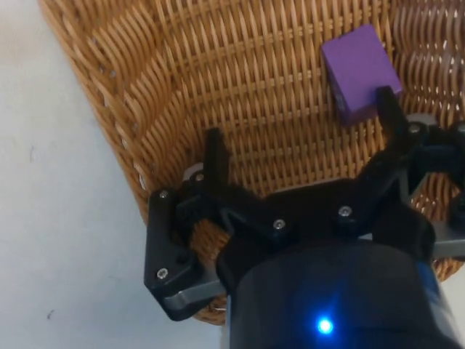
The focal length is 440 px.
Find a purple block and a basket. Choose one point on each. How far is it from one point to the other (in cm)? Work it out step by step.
Purple block: at (359, 65), depth ≈ 24.2 cm
Basket: at (168, 70), depth ≈ 25.2 cm
Difference across the image ≈ 10.5 cm
Depth difference = 25.2 - 24.2 = 1.0 cm
Total distance = √(difference across the image² + depth difference²) = √(10.5² + 1.0²) = 10.5 cm
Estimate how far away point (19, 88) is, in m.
0.27
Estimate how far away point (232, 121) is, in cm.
27.4
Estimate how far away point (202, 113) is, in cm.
27.2
